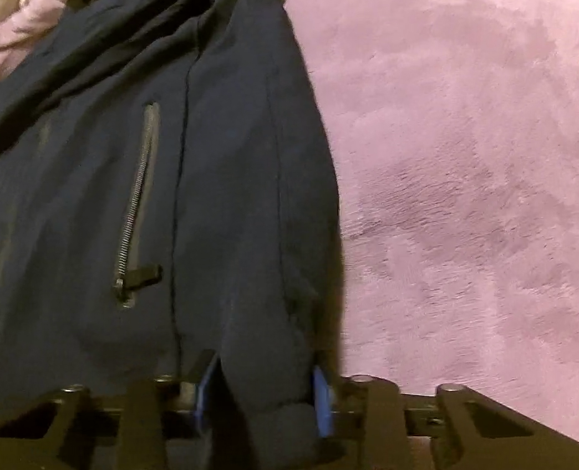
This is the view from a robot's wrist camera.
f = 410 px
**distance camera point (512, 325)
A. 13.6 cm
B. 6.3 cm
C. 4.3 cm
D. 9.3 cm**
A.

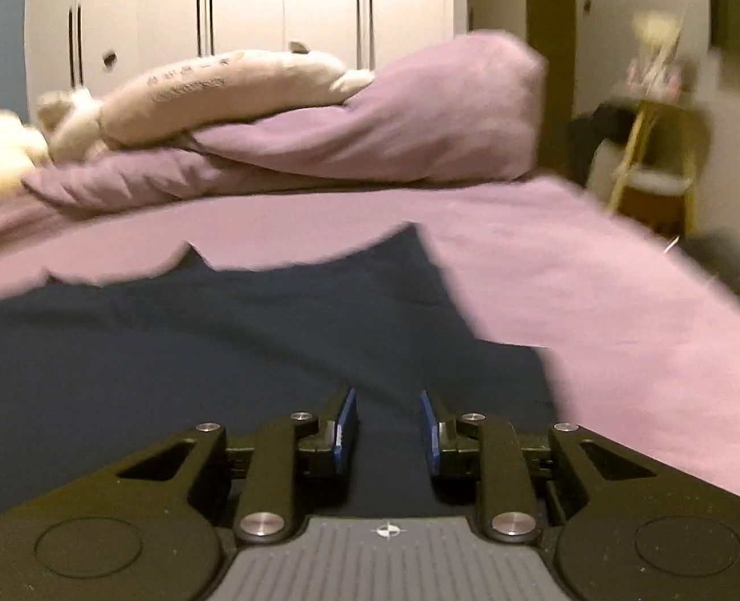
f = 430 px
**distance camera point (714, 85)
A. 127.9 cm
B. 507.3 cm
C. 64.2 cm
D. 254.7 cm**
A.

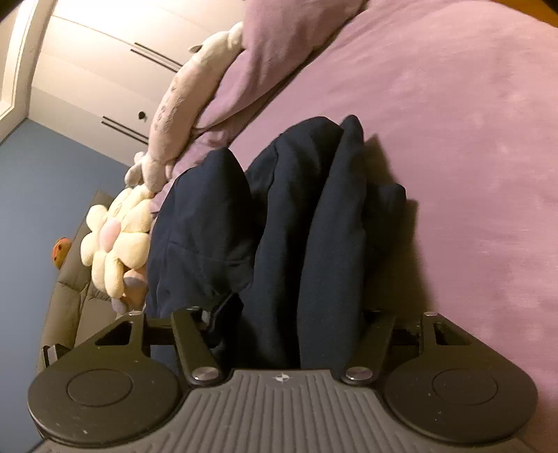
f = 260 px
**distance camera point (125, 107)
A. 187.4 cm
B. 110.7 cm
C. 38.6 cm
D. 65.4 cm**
A.

